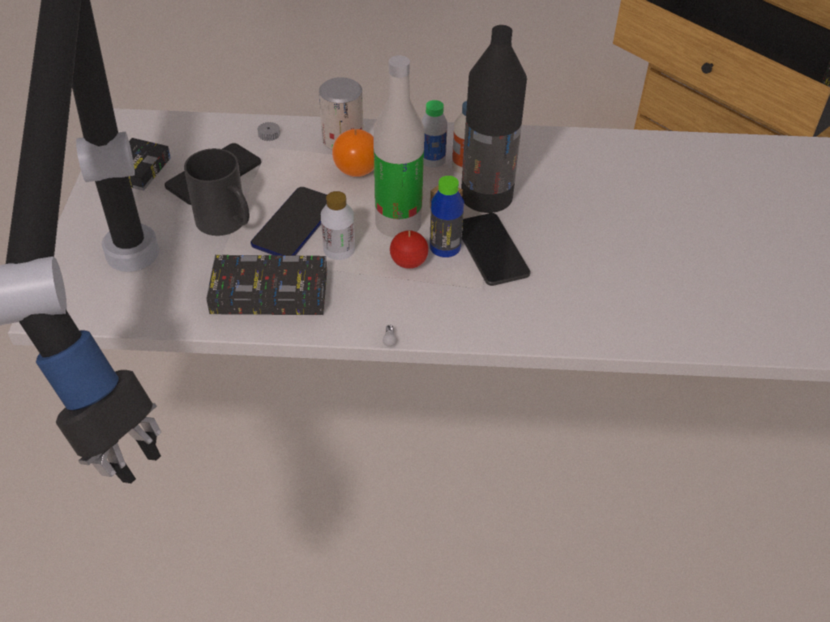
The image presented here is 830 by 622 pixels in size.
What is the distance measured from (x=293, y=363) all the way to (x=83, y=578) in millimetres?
727

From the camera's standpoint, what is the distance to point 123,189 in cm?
137.9

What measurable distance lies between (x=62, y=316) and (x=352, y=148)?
2.234 ft

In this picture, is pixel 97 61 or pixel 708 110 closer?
pixel 97 61

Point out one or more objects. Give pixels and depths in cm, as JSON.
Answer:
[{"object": "bulb", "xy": [389, 336], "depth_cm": 136.2}, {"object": "box", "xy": [267, 285], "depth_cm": 140.5}]

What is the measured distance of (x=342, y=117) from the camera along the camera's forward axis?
1.623 m

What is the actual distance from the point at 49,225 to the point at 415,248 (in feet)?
1.865

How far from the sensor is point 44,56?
3.783 feet

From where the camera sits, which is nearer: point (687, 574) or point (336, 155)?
point (336, 155)

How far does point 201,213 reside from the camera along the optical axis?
59.00 inches

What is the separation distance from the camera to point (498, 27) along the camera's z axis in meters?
1.383

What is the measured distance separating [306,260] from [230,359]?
1.099 metres

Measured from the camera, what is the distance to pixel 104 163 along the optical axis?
1.326 meters

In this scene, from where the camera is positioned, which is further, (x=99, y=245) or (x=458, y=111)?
(x=458, y=111)

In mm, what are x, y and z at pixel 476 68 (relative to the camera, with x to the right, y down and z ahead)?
(91, -361, 1418)

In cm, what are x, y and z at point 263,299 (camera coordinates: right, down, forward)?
(-22.0, -1.7, 138.7)

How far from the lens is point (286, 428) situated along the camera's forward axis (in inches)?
91.80

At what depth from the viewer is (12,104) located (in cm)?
322.1
